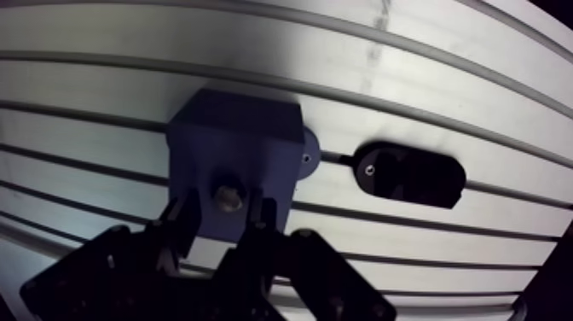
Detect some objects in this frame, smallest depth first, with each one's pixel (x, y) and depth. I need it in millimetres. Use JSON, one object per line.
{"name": "metal bolt", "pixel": [228, 199], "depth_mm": 183}
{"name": "black plastic part", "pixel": [390, 171], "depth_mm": 246}

